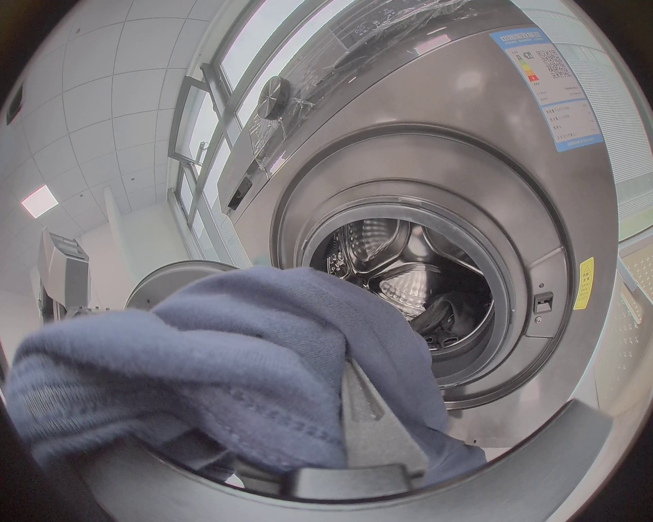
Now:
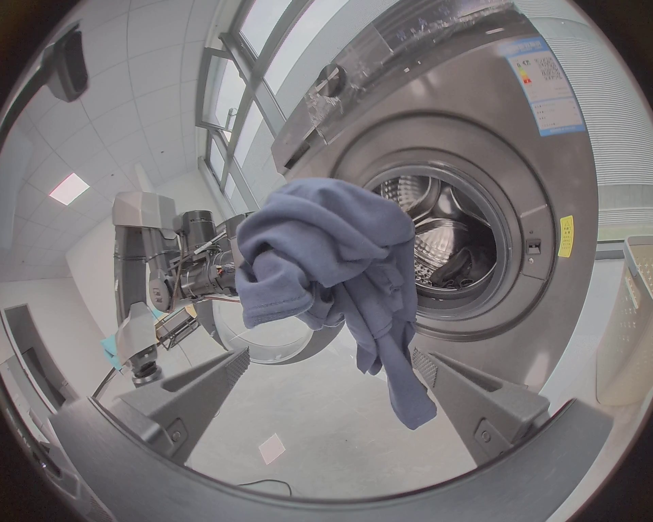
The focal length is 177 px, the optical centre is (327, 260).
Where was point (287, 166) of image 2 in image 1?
[230, 206]
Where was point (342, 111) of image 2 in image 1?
[285, 135]
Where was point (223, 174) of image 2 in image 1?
[192, 209]
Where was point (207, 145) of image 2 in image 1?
[179, 177]
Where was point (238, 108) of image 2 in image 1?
[210, 143]
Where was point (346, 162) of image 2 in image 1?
[292, 202]
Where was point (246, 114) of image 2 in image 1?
[217, 150]
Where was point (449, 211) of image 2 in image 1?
[421, 253]
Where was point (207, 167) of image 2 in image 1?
[176, 199]
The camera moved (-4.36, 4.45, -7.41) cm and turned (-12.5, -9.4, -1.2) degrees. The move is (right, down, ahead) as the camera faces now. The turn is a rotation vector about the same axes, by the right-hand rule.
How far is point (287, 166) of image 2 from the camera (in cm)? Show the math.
Same point in image 1: (230, 206)
Lens distortion: too large to triangulate
Depth ≈ 41.8 cm
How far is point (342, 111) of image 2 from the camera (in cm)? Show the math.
Same point in image 1: (285, 135)
Lens distortion: too large to triangulate
Depth ≈ 23.3 cm
